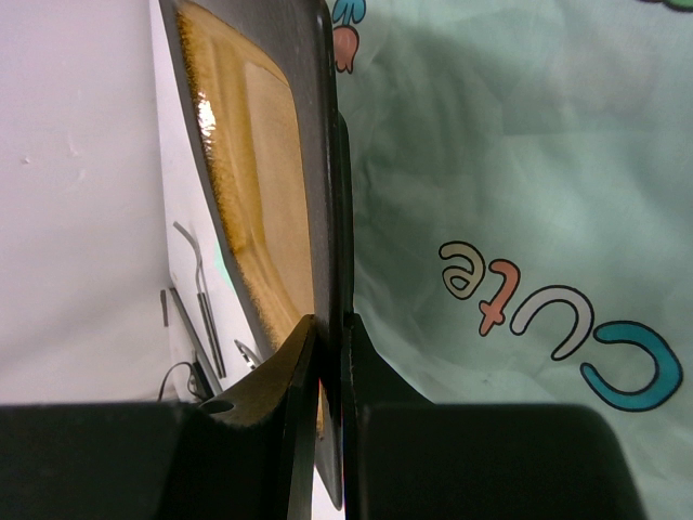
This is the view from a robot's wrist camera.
[request] Could you figure out which of pixel (504, 310) and pixel (73, 221) is farther away?
[reply] pixel (73, 221)
[request] What's the z-distance of pixel (457, 102) from the camera?
[reply] 0.156 meters
[request] Along the viewing direction, how far away is pixel (284, 223)?
[reply] 0.224 meters
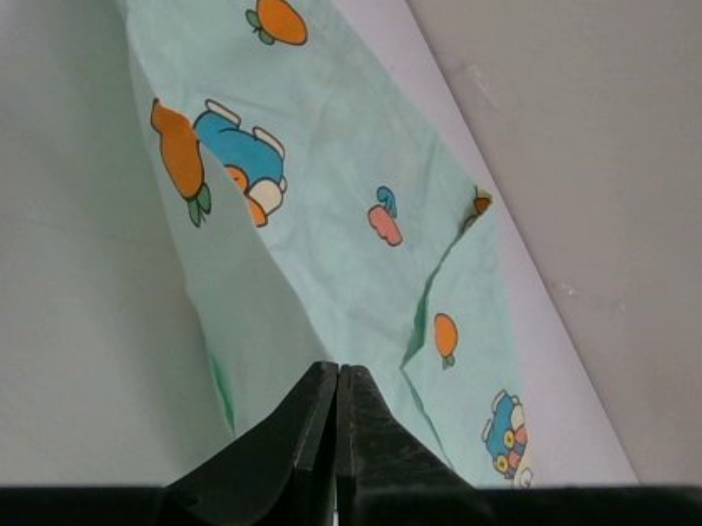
[request] Could you figure out which of pixel (434, 154) and pixel (289, 474) is farther away?
[reply] pixel (434, 154)
[request] What's the z-distance of pixel (602, 250) from the camera?
[reply] 0.586 meters
[request] Along the viewing direction, how far away is pixel (138, 178)?
[reply] 0.299 meters
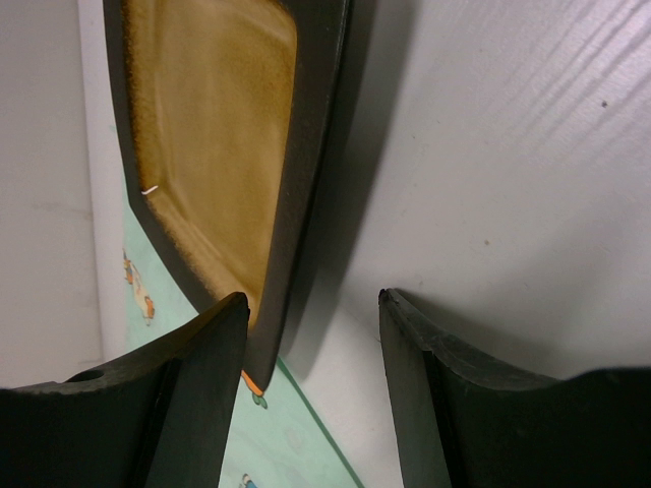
[request] Could you figure out which of pixel (450, 357) and pixel (21, 38) is farther away?
[reply] pixel (21, 38)
[request] What's the z-distance of pixel (469, 467) from the camera?
[reply] 0.061 meters
[request] Along the viewing direction, how far away is pixel (287, 278)?
[reply] 0.161 meters
